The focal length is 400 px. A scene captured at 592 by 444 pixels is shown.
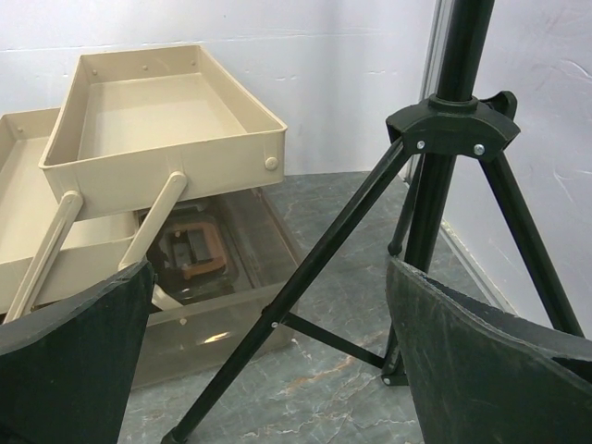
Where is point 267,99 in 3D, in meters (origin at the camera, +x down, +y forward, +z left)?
(-0.204, 0.662, 0.048)

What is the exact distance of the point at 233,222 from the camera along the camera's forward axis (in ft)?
1.982

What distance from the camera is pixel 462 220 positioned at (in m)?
0.607

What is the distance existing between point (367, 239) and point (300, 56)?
306 millimetres

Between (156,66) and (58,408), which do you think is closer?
(58,408)

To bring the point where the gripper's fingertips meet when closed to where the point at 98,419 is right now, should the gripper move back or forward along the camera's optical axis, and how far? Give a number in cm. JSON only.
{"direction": "back", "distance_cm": 4.9}

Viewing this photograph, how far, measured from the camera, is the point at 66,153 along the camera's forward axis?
0.307 meters

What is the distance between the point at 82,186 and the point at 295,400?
0.846ft

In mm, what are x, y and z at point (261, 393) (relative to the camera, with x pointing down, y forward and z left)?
(160, 369, 33)

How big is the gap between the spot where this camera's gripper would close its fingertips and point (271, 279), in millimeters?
352

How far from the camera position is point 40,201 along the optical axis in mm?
412

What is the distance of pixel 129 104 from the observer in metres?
0.477

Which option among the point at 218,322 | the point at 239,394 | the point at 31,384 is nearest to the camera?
the point at 31,384

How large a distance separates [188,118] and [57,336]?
0.390m

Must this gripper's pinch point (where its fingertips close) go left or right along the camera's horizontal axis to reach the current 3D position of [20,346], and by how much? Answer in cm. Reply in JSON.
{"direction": "left", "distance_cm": 4.1}

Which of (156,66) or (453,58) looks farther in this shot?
(156,66)

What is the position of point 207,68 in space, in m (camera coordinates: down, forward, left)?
(-0.208, 0.536, 0.120)

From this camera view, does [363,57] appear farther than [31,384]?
Yes

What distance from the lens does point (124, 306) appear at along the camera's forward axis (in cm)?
11.8

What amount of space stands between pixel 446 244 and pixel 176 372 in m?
0.398

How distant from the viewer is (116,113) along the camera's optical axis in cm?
45.2

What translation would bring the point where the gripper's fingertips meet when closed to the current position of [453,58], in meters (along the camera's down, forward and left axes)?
(-0.104, 0.066, -0.093)

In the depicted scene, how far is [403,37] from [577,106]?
30.8 centimetres

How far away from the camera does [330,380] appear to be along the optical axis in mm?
383

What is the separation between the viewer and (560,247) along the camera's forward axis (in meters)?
0.438

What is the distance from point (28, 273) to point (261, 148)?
188 millimetres

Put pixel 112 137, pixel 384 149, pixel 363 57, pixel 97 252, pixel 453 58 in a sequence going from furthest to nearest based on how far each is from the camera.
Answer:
pixel 384 149 > pixel 363 57 > pixel 112 137 > pixel 97 252 > pixel 453 58
